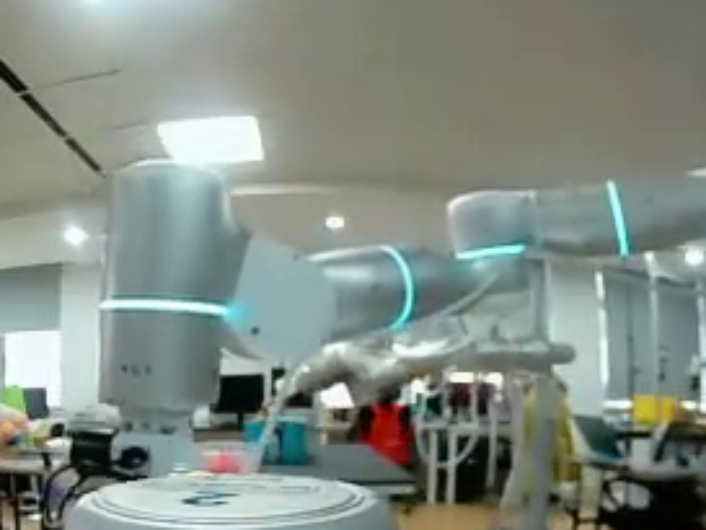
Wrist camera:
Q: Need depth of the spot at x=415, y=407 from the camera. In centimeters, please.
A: 447.1 centimeters
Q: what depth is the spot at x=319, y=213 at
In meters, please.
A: 4.655 meters
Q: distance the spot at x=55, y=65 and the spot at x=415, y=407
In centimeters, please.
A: 364.6 centimeters
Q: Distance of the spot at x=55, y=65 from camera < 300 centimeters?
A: Yes
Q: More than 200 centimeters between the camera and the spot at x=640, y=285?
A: Yes
